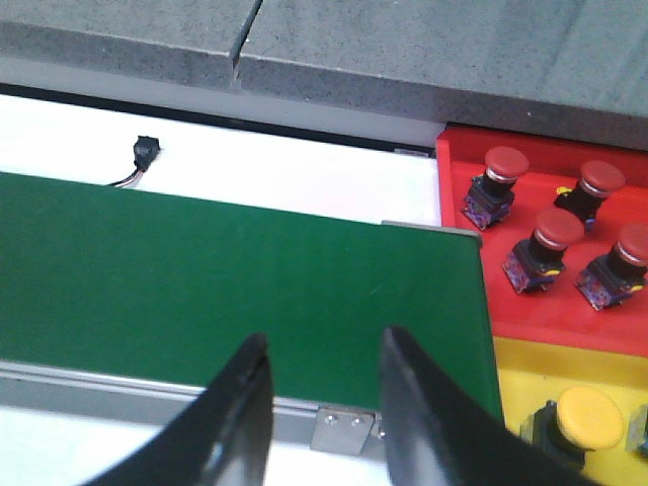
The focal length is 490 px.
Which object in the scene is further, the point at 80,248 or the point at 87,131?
the point at 87,131

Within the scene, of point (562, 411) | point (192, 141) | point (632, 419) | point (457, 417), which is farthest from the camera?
point (192, 141)

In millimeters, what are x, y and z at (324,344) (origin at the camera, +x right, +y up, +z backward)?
(-2, -71, -314)

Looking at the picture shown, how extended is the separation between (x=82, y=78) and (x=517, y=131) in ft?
1.508

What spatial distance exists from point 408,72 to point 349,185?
4.88 inches

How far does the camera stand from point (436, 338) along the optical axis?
0.324 metres

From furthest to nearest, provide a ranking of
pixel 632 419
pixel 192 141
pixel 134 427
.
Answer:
pixel 192 141 → pixel 632 419 → pixel 134 427

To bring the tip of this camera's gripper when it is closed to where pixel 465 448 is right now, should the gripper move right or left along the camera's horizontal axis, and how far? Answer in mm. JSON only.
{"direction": "right", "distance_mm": 18}

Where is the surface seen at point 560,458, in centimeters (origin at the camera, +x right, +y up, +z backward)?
(14.2, -13.8, -30.6)

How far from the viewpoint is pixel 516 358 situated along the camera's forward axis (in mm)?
379

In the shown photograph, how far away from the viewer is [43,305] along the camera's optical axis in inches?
12.31

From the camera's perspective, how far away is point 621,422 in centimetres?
28.5

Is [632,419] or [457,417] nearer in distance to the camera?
[457,417]

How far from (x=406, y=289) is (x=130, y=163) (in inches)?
12.42

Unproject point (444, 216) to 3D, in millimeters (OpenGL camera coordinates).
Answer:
(106, 15, -449)

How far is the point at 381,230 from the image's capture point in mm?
380

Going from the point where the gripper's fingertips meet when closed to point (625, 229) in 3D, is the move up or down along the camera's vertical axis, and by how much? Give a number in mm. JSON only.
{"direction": "up", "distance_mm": 34}

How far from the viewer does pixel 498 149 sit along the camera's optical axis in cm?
44.4

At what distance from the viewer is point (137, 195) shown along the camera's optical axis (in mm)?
380

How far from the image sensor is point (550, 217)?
394 mm

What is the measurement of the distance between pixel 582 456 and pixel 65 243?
0.362m

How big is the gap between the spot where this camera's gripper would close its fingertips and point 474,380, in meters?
0.218

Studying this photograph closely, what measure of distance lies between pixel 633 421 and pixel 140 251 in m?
0.371

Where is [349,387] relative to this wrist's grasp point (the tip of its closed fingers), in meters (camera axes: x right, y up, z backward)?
(0.013, -0.061, -0.179)

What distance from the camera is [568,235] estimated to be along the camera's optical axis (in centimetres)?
38.3
